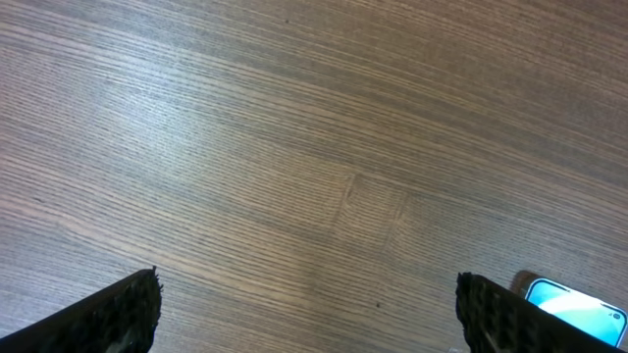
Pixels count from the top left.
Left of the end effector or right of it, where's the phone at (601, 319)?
Looks like right.

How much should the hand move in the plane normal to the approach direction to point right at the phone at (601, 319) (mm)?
It's 191 millimeters right and 104 millimeters down.

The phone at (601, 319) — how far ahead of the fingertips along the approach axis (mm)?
Around 77 millimeters forward.

